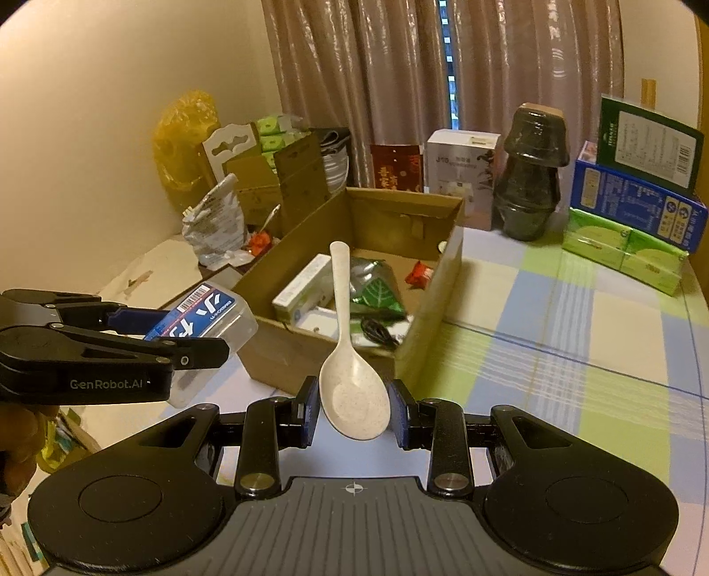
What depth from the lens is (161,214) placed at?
146.3cm

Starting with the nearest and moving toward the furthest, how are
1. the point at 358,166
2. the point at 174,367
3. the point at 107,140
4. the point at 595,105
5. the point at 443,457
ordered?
the point at 443,457, the point at 174,367, the point at 595,105, the point at 107,140, the point at 358,166

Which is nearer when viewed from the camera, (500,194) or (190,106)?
(500,194)

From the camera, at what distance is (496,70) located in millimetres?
1106

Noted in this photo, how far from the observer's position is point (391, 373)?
27.6 cm

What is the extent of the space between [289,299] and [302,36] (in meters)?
1.80

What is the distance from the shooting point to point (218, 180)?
4.352ft

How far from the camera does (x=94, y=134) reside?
3.231 ft

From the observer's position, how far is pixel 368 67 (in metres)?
1.34

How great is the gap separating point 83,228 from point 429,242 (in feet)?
4.92

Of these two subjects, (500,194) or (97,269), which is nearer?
(500,194)

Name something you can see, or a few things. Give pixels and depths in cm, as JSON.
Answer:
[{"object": "speckled off-white plastic spoon", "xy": [352, 386], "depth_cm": 15.1}, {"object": "checked cloth table cover", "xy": [576, 337], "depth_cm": 40.2}]

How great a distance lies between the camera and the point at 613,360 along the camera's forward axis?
35.7cm

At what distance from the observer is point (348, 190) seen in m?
0.56

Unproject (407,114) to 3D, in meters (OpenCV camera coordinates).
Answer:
(0.278, -0.983, 1.472)

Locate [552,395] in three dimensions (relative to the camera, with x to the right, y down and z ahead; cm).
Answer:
(24.5, 10.8, 34.5)

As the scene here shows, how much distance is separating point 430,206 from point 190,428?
1.638ft

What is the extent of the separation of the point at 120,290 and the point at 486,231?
1457 millimetres
